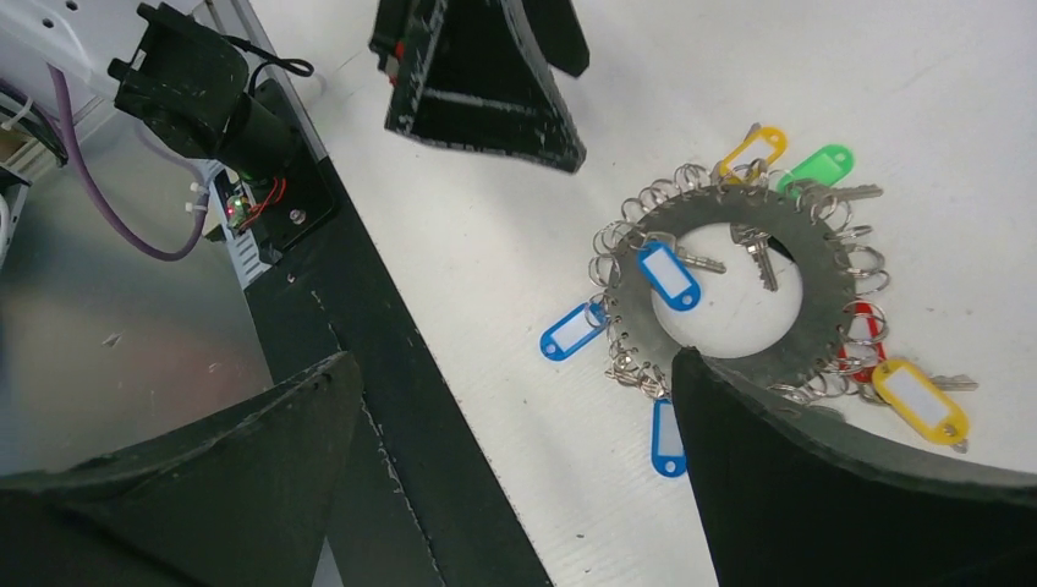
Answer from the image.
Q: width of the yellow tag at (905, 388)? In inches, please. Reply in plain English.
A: The real-world width of the yellow tag at (905, 388) is close to 0.9 in.
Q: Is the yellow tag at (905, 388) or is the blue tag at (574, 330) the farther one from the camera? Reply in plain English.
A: Looking at the yellow tag at (905, 388) and the blue tag at (574, 330), the one further back is the blue tag.
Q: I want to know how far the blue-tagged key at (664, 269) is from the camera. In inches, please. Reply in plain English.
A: Along the camera's viewing axis, the blue-tagged key at (664, 269) is 13.1 in out.
